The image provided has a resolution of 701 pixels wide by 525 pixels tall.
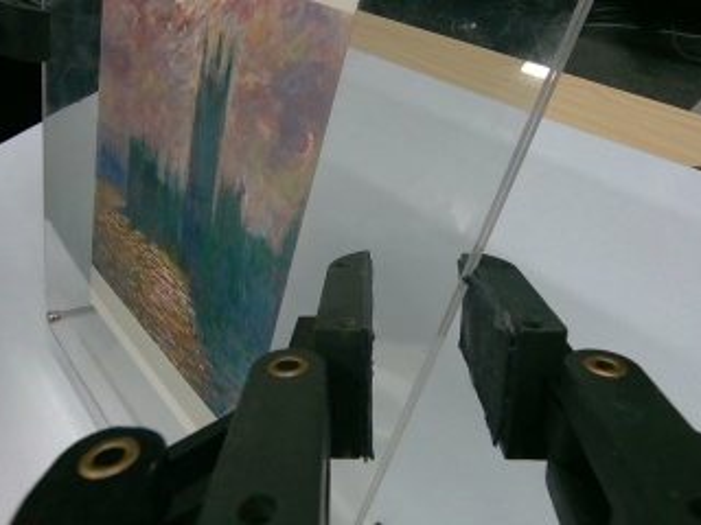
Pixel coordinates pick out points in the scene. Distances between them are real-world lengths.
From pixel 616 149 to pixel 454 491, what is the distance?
27.8cm

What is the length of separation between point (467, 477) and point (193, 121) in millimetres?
198

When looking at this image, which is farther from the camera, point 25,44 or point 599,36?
point 599,36

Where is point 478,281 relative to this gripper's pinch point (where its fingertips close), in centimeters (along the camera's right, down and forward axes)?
(0.9, -0.3, -2.3)

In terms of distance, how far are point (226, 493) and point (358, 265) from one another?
54 millimetres

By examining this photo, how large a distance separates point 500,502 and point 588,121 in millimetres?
334

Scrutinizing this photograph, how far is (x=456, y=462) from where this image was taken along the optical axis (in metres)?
0.233

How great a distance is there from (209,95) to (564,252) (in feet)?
0.787

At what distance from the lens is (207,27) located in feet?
0.498

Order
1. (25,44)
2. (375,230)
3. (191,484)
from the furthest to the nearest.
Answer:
(25,44), (375,230), (191,484)

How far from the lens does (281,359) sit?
0.226ft

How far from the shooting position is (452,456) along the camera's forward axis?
23.5 centimetres

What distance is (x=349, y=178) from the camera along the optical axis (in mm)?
104

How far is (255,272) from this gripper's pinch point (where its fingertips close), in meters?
0.048

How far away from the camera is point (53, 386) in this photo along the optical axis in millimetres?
306

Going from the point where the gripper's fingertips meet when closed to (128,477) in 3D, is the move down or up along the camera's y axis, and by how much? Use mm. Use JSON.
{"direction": "down", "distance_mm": 18}

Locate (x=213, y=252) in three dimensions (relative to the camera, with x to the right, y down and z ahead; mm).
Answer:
(-43, -3, 155)

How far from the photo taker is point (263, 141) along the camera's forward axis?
130 mm

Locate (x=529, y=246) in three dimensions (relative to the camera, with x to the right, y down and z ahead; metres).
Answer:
(0.118, -0.011, 0.309)

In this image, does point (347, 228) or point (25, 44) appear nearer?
point (347, 228)

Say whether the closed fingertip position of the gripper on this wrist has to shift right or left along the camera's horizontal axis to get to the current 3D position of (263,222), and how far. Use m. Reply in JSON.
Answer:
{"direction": "left", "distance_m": 0.038}

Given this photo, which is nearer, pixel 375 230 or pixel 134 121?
pixel 375 230

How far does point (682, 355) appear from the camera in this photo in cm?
24.5

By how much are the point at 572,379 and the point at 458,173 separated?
0.041 m

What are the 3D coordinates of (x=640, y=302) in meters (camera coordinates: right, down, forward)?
(0.170, 0.024, 0.269)

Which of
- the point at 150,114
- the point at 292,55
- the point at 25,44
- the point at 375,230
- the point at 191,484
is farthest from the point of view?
the point at 25,44

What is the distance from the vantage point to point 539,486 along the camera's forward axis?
0.718 feet
